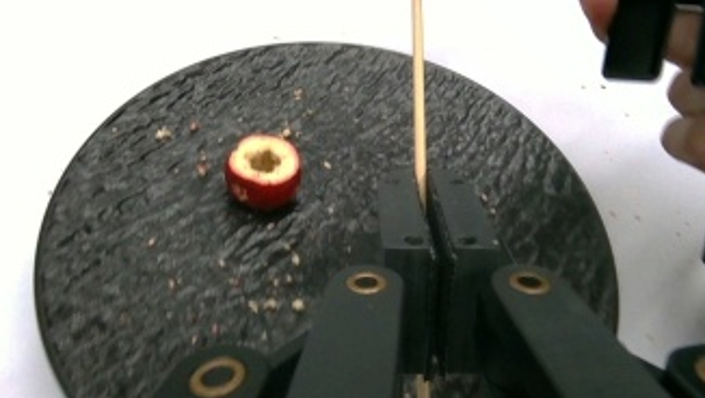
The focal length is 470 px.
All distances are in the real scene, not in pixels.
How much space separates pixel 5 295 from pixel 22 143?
0.07m

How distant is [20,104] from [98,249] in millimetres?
110

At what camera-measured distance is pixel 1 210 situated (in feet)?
0.61

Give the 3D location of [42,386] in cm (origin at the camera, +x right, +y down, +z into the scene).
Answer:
(-9.6, 5.8, 15.0)

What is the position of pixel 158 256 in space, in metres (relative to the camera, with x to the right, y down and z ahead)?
(-0.067, 0.020, 0.167)

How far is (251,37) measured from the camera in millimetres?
276

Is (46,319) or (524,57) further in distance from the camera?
(524,57)

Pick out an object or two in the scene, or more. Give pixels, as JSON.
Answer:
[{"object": "thin wooden skewer", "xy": [416, 85]}]

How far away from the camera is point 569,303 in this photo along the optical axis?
64 millimetres

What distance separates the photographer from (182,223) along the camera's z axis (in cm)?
17.8

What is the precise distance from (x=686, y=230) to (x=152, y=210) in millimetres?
245

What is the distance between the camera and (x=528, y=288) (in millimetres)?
69

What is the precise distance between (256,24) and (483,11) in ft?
0.54

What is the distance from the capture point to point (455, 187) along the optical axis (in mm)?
94

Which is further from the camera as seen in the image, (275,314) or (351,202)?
(351,202)

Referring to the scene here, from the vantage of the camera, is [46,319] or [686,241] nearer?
[46,319]

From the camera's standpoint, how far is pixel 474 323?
77 mm

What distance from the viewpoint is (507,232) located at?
195 millimetres
